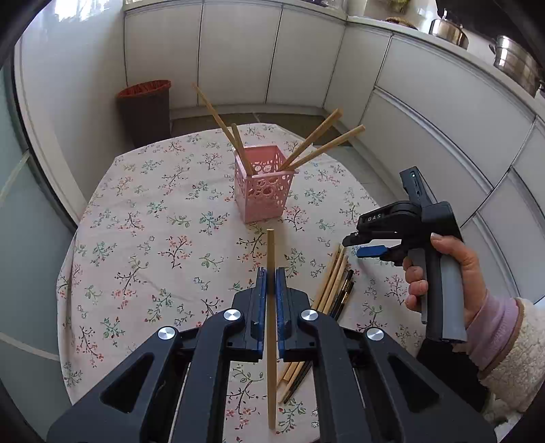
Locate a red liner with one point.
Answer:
(145, 88)

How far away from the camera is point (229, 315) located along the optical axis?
7.8 cm

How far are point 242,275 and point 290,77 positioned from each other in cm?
119.0

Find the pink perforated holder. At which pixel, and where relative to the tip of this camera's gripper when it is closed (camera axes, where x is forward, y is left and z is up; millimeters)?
(264, 190), offset (161, 11, 79)

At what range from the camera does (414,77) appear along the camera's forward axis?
55.7cm

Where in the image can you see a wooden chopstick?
(271, 306)

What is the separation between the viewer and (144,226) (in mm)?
303

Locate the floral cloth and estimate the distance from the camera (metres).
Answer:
[153,238], 0.293 metres

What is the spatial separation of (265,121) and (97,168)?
36.35 inches

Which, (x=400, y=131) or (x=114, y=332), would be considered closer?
(x=114, y=332)

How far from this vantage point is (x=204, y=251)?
29.6 centimetres

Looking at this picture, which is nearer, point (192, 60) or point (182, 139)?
point (182, 139)

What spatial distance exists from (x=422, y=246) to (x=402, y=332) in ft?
0.520

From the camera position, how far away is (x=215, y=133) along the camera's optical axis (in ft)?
1.559

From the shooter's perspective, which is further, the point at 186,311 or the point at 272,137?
the point at 272,137

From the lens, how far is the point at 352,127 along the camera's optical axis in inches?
40.70

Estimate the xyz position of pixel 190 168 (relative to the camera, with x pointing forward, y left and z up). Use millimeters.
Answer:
(401, 169, 111)

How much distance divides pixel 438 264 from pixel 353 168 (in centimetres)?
89.3

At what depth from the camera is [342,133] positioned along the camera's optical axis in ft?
3.847

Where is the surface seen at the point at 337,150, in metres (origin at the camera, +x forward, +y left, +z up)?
(1.056, -0.355, 0.392)

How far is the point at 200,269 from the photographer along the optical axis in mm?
278
